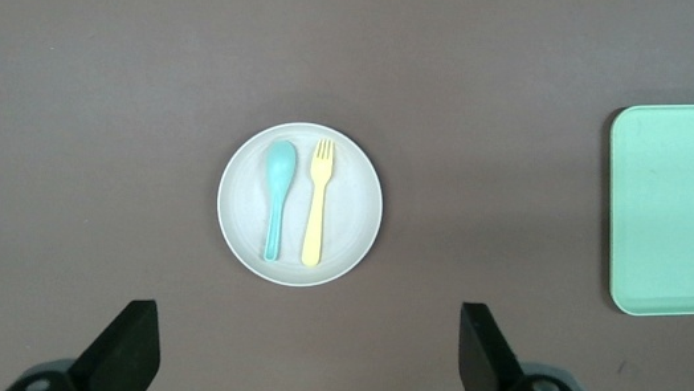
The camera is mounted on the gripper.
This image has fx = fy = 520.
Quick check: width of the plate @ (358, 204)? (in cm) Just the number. 20.3
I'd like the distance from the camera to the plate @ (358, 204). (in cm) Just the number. 64.1
